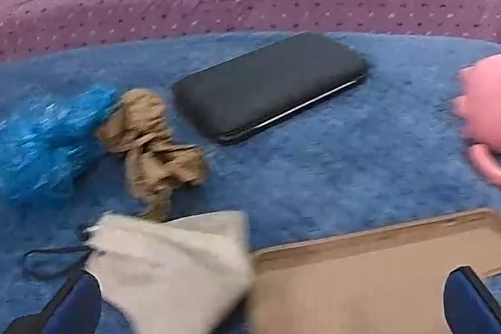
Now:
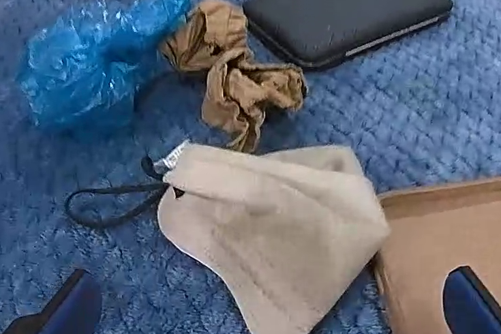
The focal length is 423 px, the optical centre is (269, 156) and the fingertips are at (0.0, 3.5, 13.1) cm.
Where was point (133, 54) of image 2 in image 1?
[73, 140]
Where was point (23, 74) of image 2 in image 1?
out of view
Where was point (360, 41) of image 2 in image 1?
[273, 113]
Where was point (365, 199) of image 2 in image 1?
[236, 256]
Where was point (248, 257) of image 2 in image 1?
[146, 302]
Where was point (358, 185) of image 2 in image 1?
[233, 244]
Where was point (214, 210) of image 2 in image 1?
[124, 266]
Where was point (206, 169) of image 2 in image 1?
[120, 234]
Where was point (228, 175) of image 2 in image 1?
[134, 239]
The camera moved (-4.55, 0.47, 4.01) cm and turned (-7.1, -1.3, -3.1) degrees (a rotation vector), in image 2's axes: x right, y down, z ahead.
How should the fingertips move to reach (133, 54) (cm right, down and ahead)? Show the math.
Match in image 1: (73, 140)
Lens distortion: too large to triangulate
Depth by eye ≈ 19.1 cm
Right of the camera ≈ -6.5 cm
Down from the camera ≈ -4.9 cm
Offset = (right, down, depth) − fingertips = (-6.5, -4.9, 19.1) − (0.0, 3.5, 13.1) = (-6.5, -8.4, 6.0) cm
Between the fingers? no
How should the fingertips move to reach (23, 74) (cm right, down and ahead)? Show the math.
Match in image 1: out of view, so can't triangulate
Depth by eye ≈ 18.6 cm
Right of the camera ≈ -12.5 cm
Down from the camera ≈ -4.2 cm
Offset = (right, down, depth) − fingertips = (-12.5, -4.2, 18.6) − (0.0, 3.5, 13.1) = (-12.5, -7.7, 5.5) cm
Between the fingers? no
